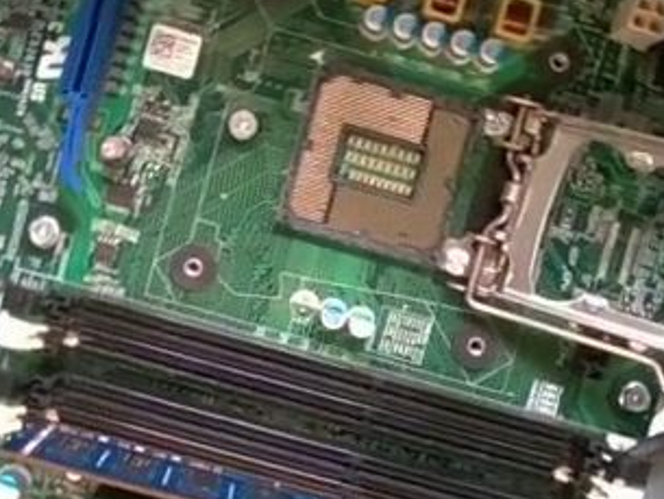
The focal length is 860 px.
How far into the scene is the ram, counting from the camera? No need to be exact. Say it as you would aloud. Answer: nineteen centimetres
I'd like to know the width of the open CPU socket. No need to be exact. Say it as you would aloud. Answer: four centimetres
What's the distance from my viewpoint to the open CPU socket? No need to be exact. Say it as you would aloud. Answer: twenty-two centimetres
